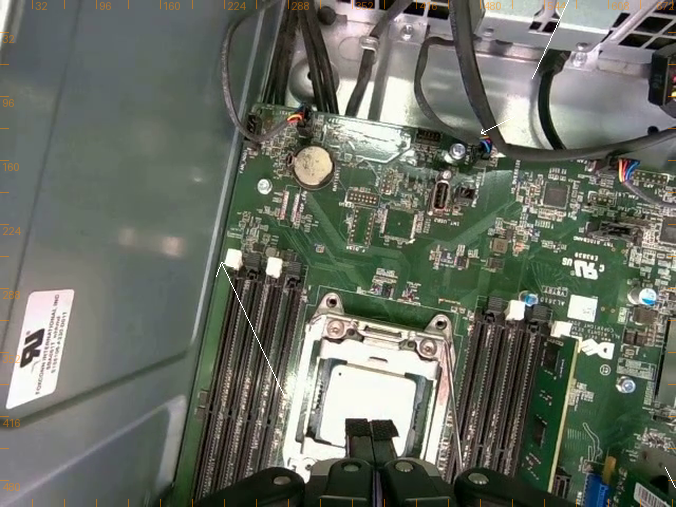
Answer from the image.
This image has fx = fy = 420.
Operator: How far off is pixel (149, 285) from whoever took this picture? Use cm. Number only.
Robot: 16.0
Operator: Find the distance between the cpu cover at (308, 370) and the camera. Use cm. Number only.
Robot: 21.2
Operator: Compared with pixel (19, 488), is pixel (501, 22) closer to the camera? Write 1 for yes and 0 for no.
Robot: 0
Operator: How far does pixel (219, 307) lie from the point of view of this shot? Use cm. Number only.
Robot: 21.9
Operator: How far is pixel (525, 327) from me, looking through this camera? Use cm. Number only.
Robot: 19.8
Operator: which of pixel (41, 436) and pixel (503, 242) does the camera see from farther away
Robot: pixel (503, 242)
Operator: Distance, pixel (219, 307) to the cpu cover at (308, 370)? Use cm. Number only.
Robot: 5.7
